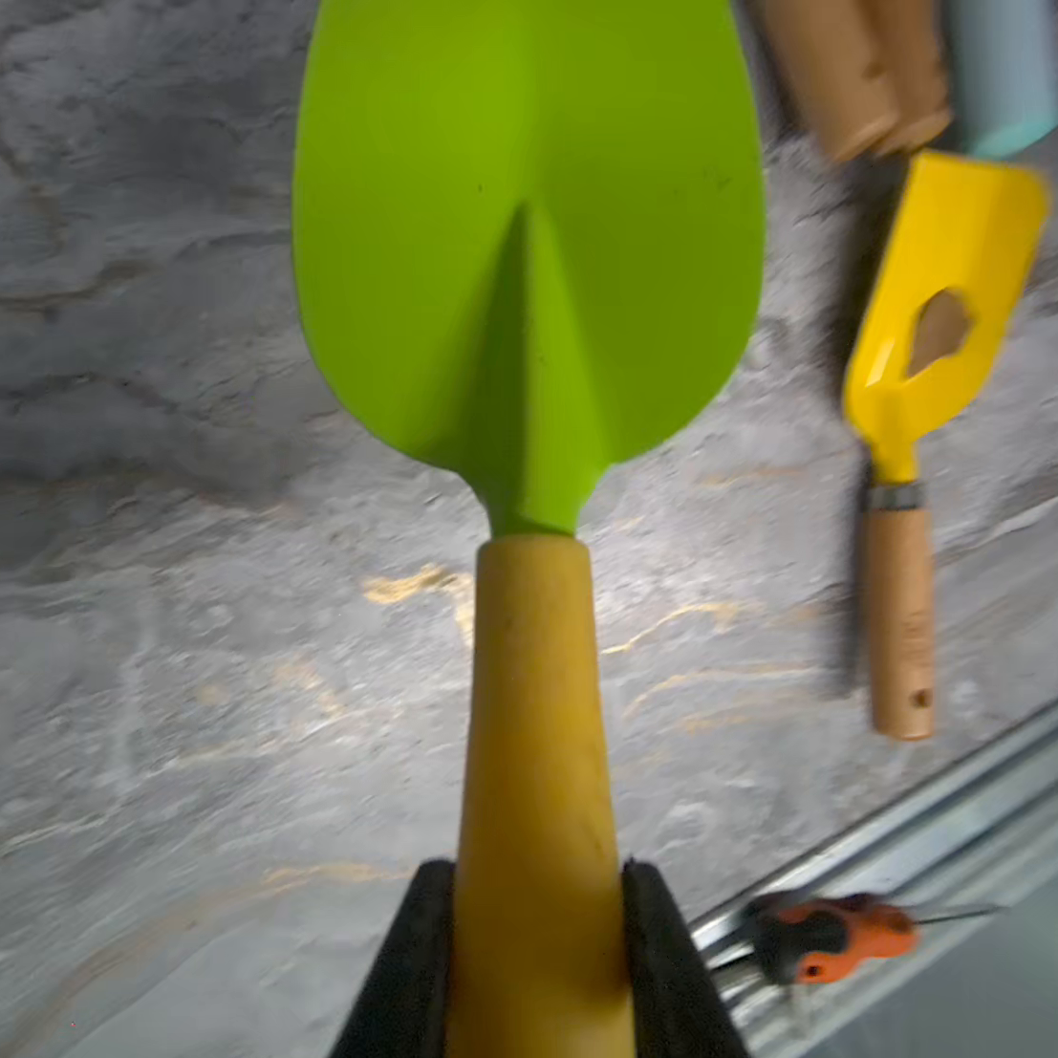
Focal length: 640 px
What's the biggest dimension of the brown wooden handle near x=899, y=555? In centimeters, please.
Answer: Around 8.0 cm.
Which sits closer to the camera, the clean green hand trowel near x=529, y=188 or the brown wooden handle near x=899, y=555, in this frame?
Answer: The clean green hand trowel.
